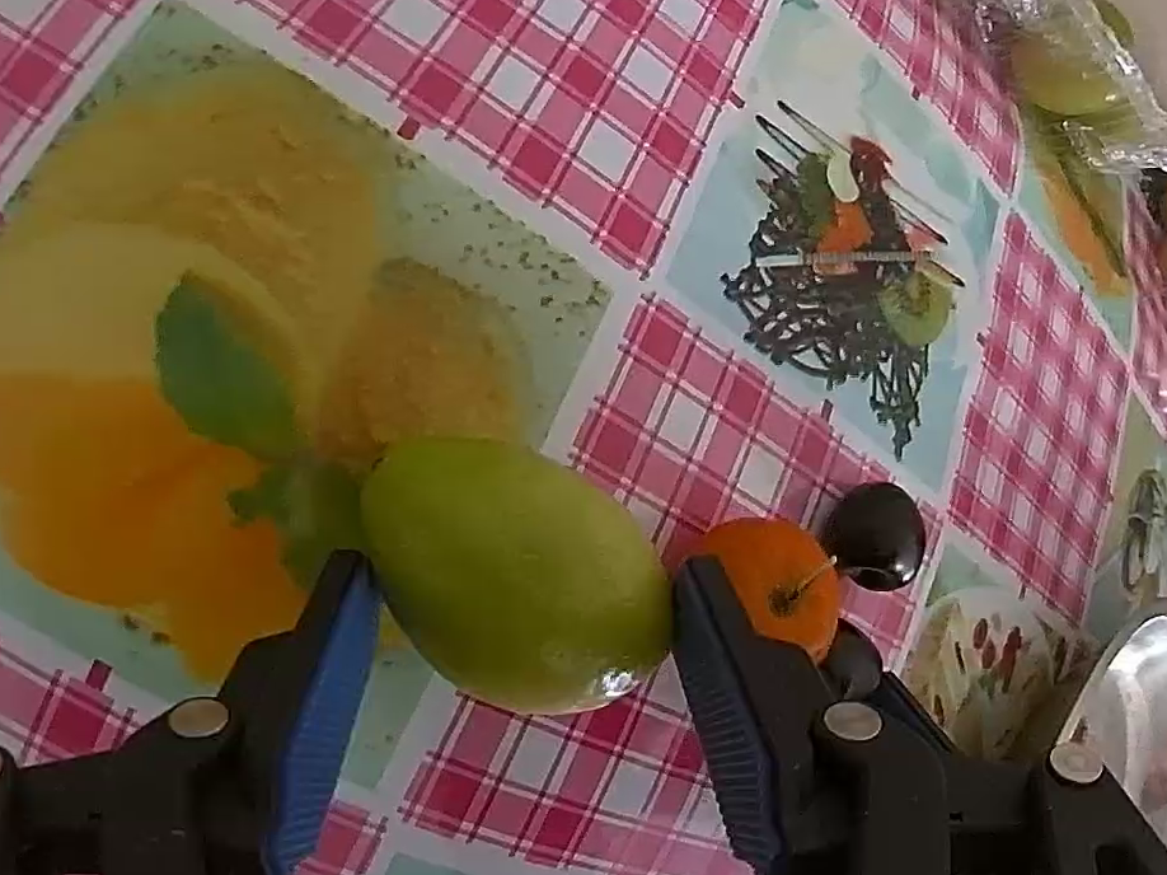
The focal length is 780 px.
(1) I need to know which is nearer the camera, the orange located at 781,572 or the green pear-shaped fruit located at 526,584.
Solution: the green pear-shaped fruit
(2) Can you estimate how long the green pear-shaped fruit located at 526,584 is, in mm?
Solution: 52 mm
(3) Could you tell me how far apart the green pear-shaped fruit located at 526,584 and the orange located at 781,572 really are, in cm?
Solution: 6.5 cm
